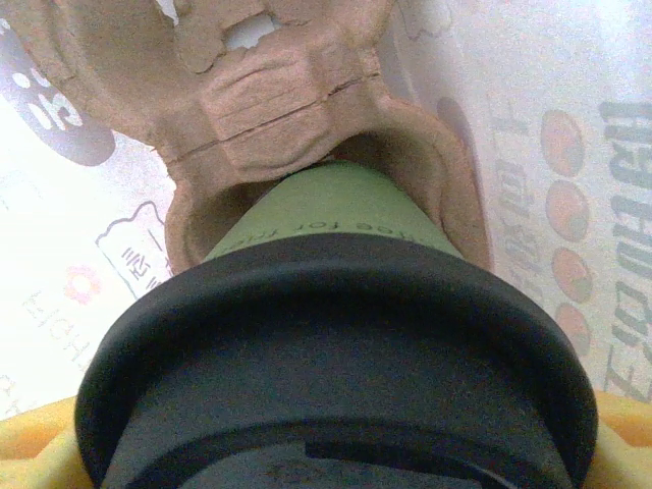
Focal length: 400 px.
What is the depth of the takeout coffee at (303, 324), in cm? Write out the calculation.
Actual size ≈ 6.5 cm
Endpoints: (114, 324), (556, 325)
Size in the image = √((556 - 114)² + (325 - 324)²) = 442 px
Depth = focal length · actual size / size in the image = 400 · 6.5 / 442 = 5.9 cm
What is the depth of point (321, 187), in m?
0.097
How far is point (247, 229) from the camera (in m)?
0.079
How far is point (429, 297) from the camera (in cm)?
5.4
